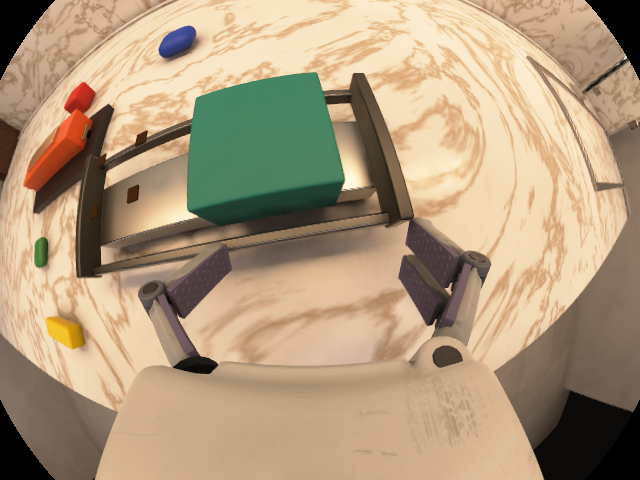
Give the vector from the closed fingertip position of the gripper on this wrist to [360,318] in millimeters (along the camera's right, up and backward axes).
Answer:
(37, -54, -29)

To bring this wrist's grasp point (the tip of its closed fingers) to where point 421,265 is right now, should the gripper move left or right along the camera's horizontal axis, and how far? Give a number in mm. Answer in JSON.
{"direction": "right", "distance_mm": 67}

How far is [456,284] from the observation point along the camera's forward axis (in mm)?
65

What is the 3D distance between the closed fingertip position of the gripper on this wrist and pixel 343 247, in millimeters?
42

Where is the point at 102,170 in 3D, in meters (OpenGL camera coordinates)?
(-0.221, 0.071, -0.130)

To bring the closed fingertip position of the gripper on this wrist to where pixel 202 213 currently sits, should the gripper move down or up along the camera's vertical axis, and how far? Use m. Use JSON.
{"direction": "up", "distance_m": 0.021}

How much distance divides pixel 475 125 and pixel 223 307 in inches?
13.18

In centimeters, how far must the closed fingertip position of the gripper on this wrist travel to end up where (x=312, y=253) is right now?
3.4

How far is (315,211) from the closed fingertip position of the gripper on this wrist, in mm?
48

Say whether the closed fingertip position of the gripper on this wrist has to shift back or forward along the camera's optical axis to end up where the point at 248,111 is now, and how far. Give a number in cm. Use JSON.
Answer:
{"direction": "back", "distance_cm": 3.1}

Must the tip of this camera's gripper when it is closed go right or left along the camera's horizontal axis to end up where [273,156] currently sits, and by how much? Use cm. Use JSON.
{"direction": "left", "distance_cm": 1.7}

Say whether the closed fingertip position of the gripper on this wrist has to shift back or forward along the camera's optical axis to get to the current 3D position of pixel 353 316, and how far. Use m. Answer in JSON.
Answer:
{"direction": "forward", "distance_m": 0.029}

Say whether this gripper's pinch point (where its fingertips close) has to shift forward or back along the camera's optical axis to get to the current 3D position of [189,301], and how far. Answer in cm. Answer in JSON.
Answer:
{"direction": "back", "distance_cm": 4.1}

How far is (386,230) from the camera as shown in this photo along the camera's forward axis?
169 mm

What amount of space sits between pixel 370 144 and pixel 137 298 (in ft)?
0.801

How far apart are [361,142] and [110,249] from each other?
0.888ft

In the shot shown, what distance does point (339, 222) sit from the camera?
12.9cm

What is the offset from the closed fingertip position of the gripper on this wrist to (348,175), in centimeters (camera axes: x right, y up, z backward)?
(2.5, 5.2, -1.5)

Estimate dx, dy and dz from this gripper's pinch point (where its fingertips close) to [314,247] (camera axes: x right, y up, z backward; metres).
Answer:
(0.001, 0.001, -0.034)

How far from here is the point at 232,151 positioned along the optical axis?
0.316ft
